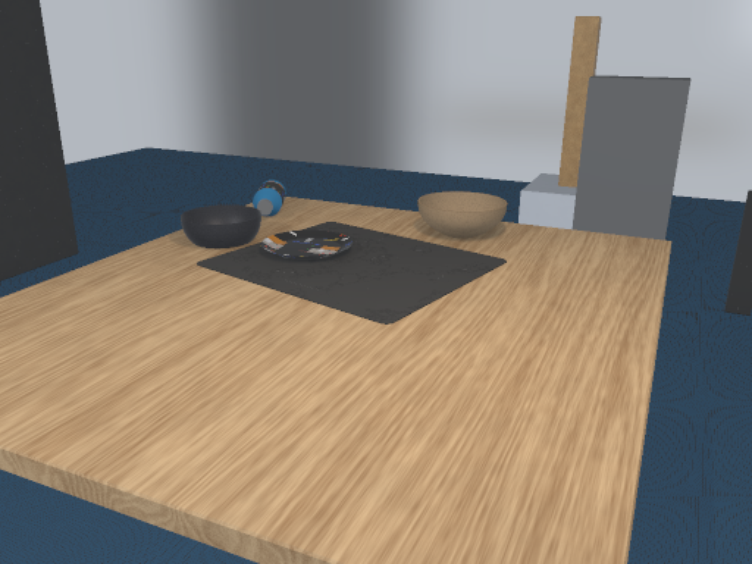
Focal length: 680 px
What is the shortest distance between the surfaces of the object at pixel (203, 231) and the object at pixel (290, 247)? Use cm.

2.3

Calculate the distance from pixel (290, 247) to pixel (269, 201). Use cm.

19.8

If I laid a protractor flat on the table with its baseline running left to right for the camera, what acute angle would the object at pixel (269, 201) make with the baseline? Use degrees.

89

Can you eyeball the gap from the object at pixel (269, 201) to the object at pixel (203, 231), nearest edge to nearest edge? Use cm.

6.3

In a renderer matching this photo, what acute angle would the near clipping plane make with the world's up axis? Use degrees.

20

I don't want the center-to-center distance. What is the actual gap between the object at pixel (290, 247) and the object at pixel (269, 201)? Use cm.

12.5

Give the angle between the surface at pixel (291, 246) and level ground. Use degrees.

2

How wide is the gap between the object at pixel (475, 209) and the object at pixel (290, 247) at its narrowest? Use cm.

14.2

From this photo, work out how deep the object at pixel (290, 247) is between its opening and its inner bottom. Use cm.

1.0

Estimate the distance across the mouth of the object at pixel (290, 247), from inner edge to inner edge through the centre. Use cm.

15.4

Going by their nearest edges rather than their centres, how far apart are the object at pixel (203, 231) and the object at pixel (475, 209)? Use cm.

28.4

